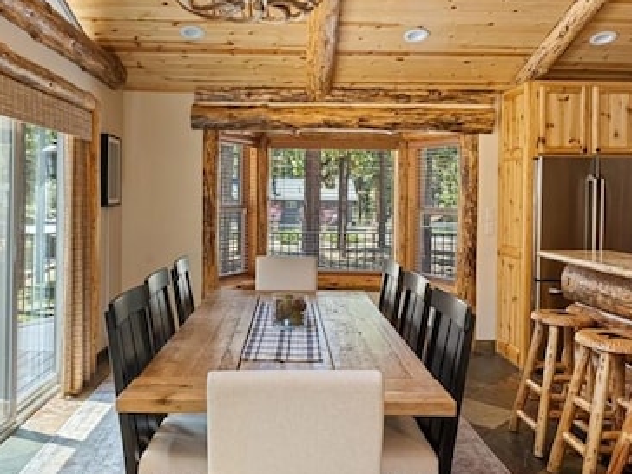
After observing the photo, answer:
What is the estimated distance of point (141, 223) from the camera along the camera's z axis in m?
5.69

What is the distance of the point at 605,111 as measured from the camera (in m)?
5.01

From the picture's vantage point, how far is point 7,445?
3.45m

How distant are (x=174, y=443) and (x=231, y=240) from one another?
424 centimetres

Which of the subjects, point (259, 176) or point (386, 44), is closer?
point (386, 44)

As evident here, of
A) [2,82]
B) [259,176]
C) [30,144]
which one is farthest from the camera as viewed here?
[259,176]

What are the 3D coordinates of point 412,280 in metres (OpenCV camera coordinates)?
(0.52, 0.23, 3.51)

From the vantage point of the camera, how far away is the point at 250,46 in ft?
16.0

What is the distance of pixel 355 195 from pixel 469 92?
1847 millimetres

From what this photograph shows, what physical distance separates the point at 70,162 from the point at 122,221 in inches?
55.4

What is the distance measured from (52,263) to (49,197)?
45cm

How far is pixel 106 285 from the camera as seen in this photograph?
5.27 m

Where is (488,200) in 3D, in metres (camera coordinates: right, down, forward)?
(1.54, -0.33, 5.79)

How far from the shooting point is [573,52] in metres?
4.93

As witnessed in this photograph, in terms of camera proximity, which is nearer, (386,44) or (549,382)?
(549,382)

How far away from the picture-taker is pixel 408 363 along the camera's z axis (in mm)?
2481

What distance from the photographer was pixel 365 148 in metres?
6.88

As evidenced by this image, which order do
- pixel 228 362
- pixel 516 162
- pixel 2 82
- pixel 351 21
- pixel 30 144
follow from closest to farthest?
pixel 228 362
pixel 2 82
pixel 30 144
pixel 351 21
pixel 516 162

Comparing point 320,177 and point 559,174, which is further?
point 320,177

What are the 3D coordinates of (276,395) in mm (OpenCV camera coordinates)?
(-102, 402, 1656)

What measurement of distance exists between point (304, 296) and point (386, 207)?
3.22 m

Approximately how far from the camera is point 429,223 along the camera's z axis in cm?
676

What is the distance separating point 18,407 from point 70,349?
24.2 inches
